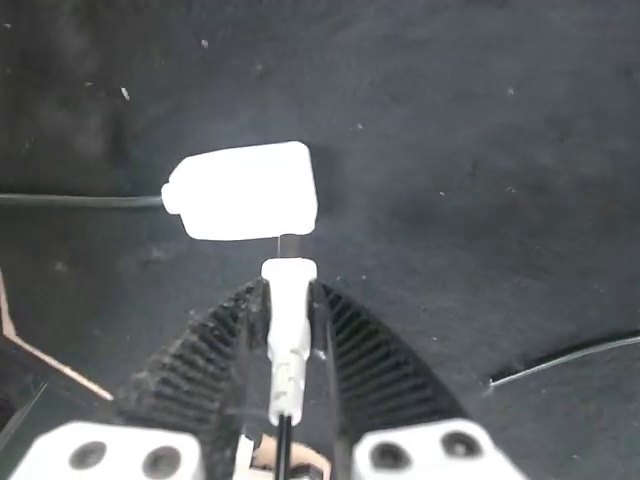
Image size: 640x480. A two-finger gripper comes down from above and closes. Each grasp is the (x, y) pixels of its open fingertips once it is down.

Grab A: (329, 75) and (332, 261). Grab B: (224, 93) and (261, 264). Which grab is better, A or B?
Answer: B

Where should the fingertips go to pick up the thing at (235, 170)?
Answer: [[234, 119], [253, 244]]

